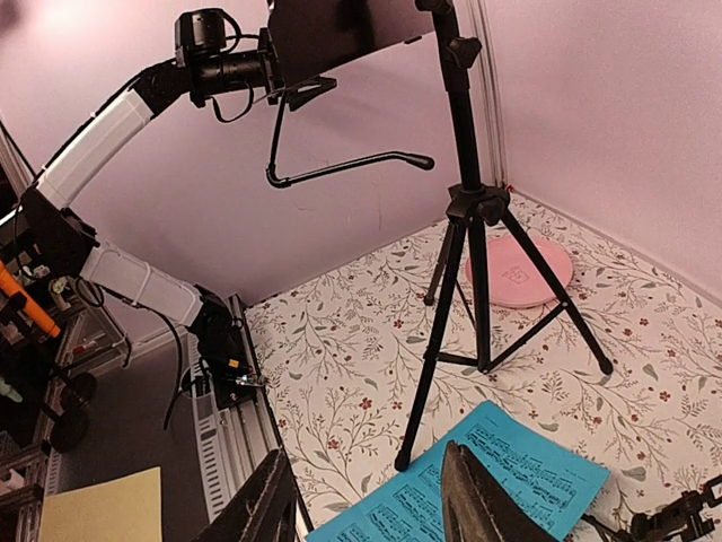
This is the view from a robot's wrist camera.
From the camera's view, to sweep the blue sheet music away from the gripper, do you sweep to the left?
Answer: no
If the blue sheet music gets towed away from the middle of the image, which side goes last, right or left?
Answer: left
